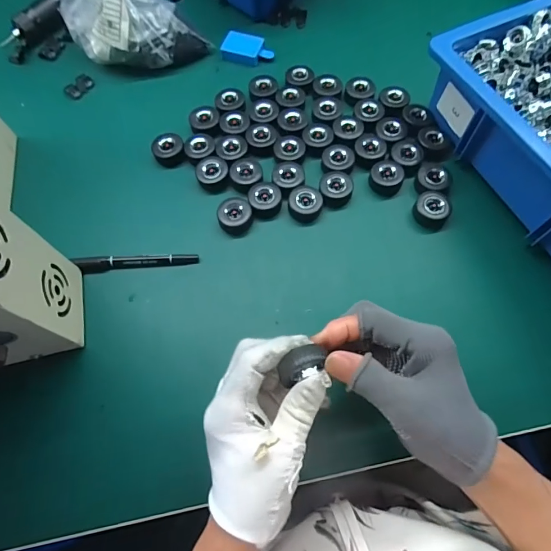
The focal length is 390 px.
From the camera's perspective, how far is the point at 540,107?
39.3cm

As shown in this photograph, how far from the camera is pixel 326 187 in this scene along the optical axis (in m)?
0.428

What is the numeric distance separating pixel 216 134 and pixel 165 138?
6.1 cm

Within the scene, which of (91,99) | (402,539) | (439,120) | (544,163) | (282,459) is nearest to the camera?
(282,459)

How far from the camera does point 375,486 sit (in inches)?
16.48

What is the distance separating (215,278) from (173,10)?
0.361 m

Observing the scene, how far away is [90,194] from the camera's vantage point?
1.418 ft

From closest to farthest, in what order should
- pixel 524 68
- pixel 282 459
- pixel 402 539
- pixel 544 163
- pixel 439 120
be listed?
pixel 282 459 < pixel 402 539 < pixel 544 163 < pixel 524 68 < pixel 439 120

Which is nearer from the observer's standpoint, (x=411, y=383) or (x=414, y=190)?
(x=411, y=383)

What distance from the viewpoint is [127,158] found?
465 millimetres

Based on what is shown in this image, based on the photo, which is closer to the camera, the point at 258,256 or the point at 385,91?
the point at 258,256

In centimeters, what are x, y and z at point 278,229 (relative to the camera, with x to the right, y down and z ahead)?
(0.3, -5.2, 43.2)

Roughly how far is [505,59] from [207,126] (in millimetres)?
337

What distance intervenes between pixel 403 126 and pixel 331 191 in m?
0.128

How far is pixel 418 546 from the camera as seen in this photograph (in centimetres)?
30.2

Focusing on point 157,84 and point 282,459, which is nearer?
point 282,459

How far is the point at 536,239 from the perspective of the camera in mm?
389

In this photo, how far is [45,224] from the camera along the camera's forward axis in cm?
39.6

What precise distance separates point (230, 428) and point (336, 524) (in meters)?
0.153

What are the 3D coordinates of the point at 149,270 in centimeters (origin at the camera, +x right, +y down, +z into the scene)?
(-13.2, -0.6, 40.5)

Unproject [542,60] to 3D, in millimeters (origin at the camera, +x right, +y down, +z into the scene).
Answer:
(285, -229, 411)

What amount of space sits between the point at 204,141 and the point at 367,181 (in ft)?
0.648

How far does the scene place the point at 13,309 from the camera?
0.279m
